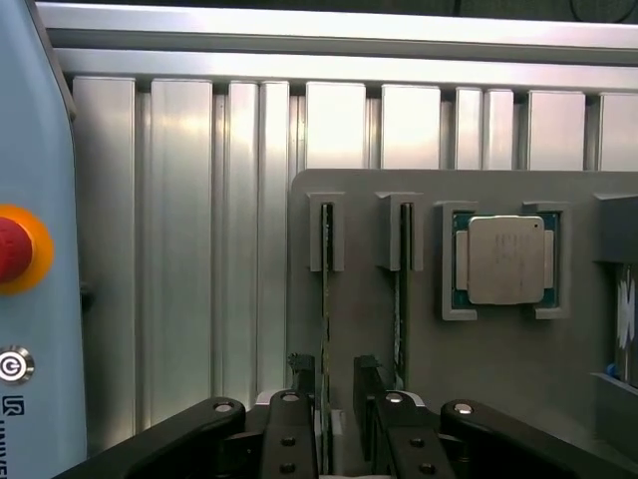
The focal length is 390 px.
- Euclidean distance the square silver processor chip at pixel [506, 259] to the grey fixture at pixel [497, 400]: 8 centimeters
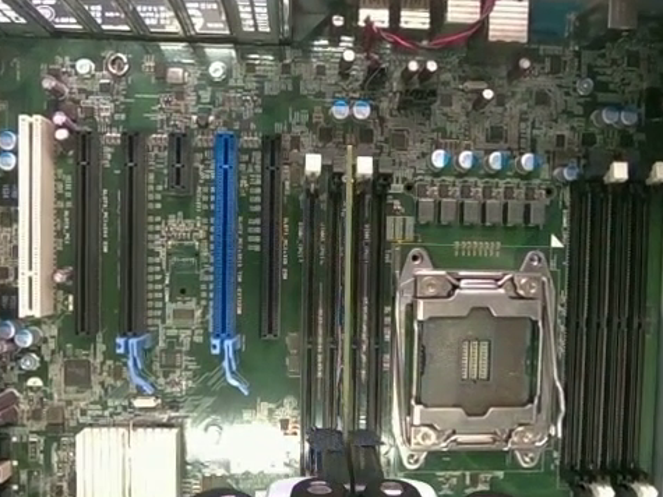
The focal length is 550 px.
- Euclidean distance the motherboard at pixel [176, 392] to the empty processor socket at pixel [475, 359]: 14 centimeters
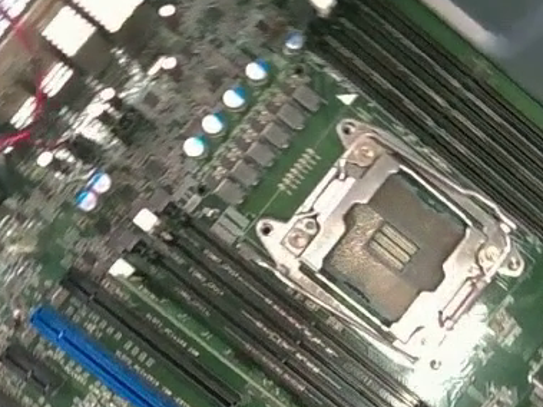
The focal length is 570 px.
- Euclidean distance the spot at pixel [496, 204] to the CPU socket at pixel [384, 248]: 5 centimeters
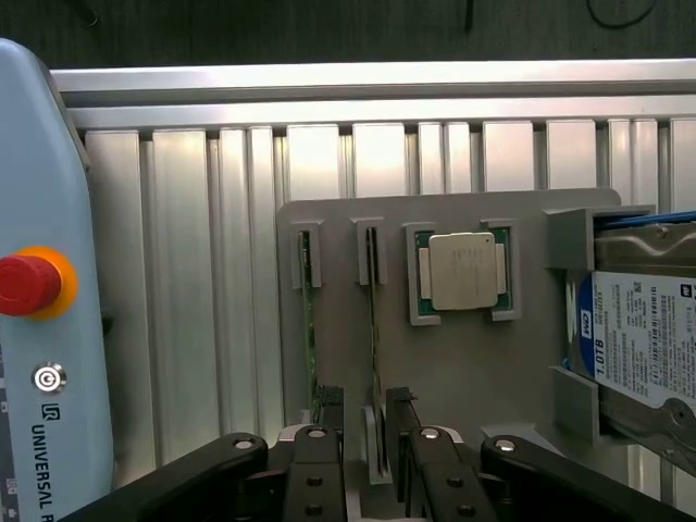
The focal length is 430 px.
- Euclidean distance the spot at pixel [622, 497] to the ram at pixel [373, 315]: 16 centimeters
